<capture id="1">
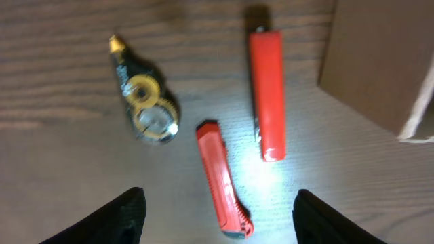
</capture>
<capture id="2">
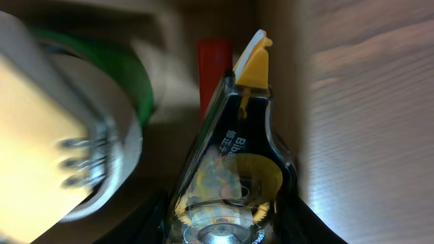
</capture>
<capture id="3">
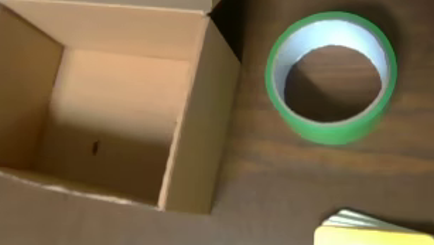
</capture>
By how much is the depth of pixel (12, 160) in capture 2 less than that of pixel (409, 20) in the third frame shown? 28.5cm.
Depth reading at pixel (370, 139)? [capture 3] 35.7cm.
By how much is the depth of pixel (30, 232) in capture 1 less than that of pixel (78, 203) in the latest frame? 14.6cm.
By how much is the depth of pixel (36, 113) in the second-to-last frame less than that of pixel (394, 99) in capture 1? 3.2cm.
